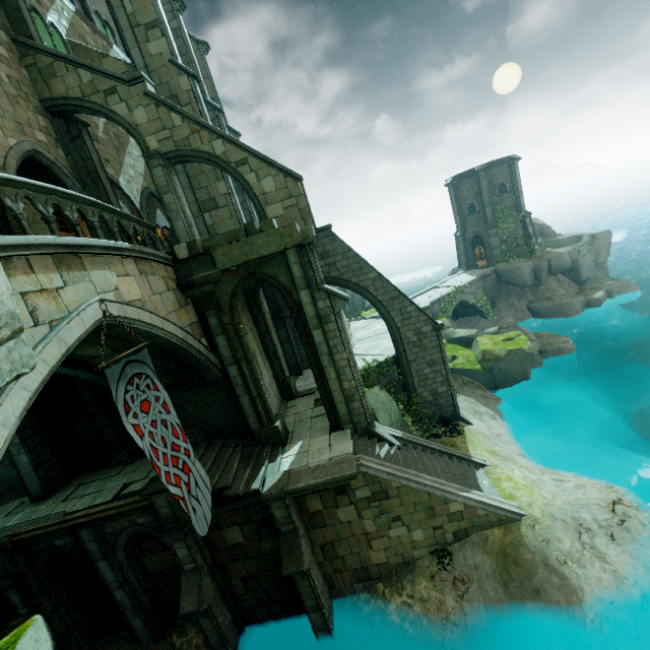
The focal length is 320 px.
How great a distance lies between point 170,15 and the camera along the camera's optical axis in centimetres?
1998

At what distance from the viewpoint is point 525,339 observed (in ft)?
66.2

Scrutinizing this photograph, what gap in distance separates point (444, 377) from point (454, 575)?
318 inches

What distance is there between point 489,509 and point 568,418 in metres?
11.2

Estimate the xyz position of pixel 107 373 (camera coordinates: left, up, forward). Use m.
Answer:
(4.54, -1.01, 6.78)

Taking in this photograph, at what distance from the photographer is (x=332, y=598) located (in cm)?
1159

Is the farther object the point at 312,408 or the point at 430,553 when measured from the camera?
the point at 312,408

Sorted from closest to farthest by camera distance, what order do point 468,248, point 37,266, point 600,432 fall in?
point 37,266 < point 600,432 < point 468,248

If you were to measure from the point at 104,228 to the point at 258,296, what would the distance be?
295 inches

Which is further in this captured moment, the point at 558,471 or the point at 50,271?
the point at 558,471

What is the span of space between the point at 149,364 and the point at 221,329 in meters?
3.53

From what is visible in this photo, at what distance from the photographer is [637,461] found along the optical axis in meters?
13.8

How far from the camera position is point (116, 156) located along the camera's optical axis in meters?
18.0

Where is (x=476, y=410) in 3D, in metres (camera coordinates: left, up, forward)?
(-8.58, -4.85, 18.38)

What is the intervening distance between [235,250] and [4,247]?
6036mm

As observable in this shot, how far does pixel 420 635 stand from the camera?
9961 mm

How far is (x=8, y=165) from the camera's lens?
36.6 feet

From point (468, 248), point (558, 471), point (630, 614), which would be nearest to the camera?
point (630, 614)

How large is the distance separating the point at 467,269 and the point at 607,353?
564 inches

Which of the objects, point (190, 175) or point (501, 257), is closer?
point (190, 175)

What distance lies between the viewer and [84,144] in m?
14.2

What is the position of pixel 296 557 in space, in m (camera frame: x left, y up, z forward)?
(0.87, -6.97, 9.77)

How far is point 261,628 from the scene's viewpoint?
11594mm
